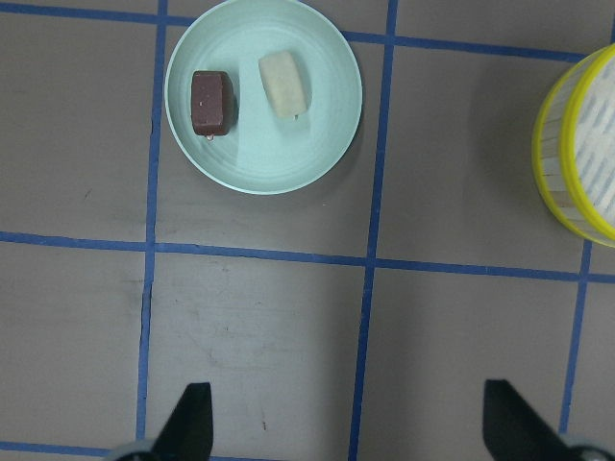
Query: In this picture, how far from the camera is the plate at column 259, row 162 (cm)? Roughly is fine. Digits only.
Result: 48
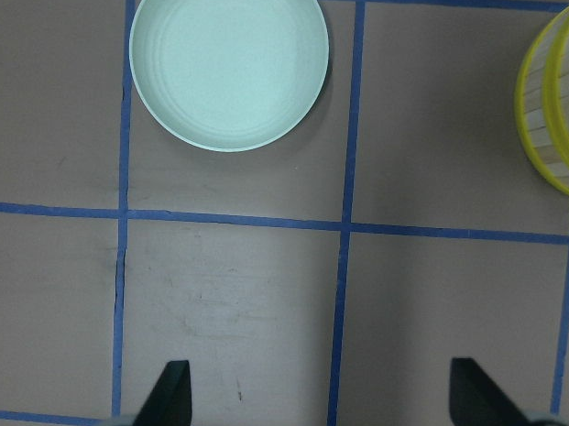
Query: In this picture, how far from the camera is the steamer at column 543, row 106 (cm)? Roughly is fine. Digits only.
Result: 39
